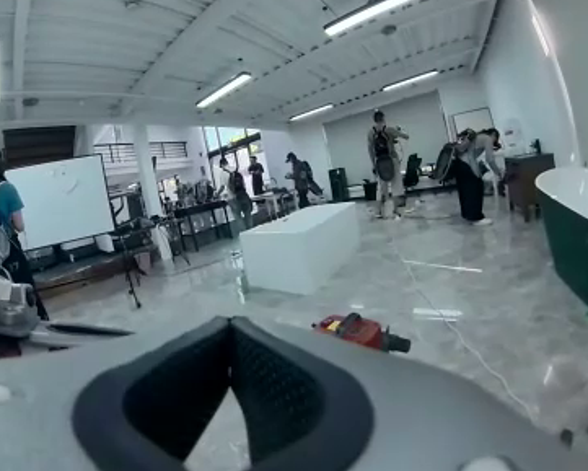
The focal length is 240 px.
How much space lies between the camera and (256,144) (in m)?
5.05

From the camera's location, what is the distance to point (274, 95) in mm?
4560

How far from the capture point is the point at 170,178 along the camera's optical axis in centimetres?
461.5

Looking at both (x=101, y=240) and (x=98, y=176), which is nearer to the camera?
(x=98, y=176)

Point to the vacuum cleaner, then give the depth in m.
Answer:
(360, 331), 0.900 m

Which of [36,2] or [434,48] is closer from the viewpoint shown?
[36,2]

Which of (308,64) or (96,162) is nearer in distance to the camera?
(96,162)

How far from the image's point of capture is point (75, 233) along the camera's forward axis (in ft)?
6.16

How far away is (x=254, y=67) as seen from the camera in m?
3.26

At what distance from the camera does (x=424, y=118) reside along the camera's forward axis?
17.019ft

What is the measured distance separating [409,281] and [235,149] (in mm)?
4286

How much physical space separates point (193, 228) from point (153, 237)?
73.5cm

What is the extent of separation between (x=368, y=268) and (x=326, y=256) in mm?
485

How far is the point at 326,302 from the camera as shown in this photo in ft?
6.59

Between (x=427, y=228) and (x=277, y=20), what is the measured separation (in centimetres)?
332.9

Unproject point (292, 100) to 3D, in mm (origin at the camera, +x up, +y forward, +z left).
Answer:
(2993, 4988, -70)

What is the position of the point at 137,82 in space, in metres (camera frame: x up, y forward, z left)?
(2.180, 2.562, 2.161)

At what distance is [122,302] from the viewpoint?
233.4 centimetres
